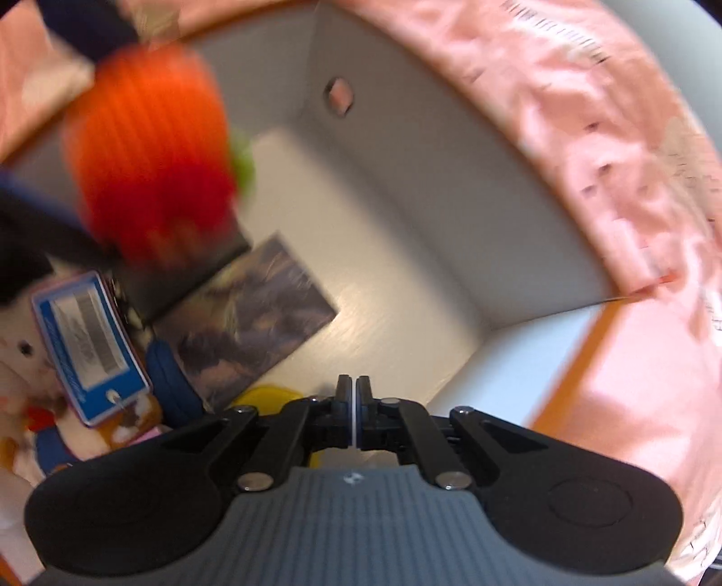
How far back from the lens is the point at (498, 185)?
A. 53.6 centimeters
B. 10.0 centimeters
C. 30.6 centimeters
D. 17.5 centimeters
D. 17.5 centimeters
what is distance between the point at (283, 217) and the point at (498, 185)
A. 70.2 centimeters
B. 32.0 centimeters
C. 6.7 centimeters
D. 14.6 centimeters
D. 14.6 centimeters
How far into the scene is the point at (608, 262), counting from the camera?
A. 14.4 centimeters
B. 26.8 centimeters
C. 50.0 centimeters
A. 14.4 centimeters
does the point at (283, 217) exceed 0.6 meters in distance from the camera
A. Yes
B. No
B. No
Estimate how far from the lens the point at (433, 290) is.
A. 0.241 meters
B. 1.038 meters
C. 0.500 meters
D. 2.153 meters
A. 0.241 meters
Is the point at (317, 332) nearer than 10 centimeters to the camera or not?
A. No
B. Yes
A. No
